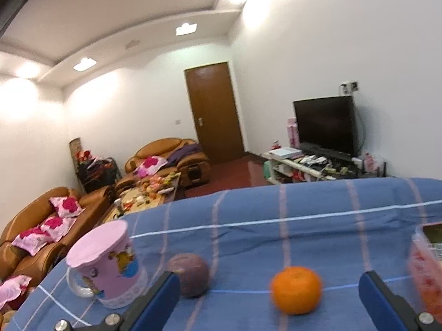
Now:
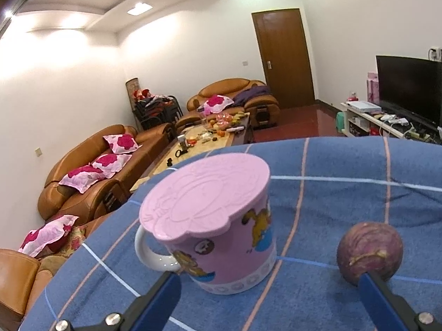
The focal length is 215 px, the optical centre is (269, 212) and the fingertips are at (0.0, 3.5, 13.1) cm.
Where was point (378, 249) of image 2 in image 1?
[177, 268]
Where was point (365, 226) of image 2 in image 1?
[177, 257]
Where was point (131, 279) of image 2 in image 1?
[68, 305]
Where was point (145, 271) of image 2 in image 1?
[76, 299]
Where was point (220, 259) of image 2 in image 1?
[104, 281]
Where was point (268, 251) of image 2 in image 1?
[134, 278]
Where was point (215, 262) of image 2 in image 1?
[103, 283]
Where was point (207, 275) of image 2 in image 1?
[100, 292]
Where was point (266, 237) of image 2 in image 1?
[130, 268]
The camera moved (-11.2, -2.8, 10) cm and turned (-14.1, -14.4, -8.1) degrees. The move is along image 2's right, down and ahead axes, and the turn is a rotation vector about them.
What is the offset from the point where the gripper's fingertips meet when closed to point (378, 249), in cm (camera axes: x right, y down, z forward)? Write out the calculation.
Same point in image 1: (177, 268)
Lens distortion: too large to triangulate
Depth by eye ≈ 12.2 cm
Right of the camera ≈ 6.9 cm
Down from the camera ≈ 2.3 cm
Offset = (right, down, depth) − fingertips = (6.9, 2.3, 12.2) − (0.0, 3.5, 13.1) = (6.9, -1.2, -0.9) cm
Is that point where the fingertips would close? no
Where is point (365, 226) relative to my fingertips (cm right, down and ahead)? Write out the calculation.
Same point in image 1: (177, 257)
Lens distortion: too large to triangulate
Depth by eye ≈ 13.9 cm
Right of the camera ≈ 6.7 cm
Down from the camera ≈ 1.0 cm
Offset = (right, down, depth) − fingertips = (6.7, 1.0, 13.9) − (0.0, 3.5, 13.1) = (6.7, -2.5, 0.8) cm
Is that point where the fingertips would close? no
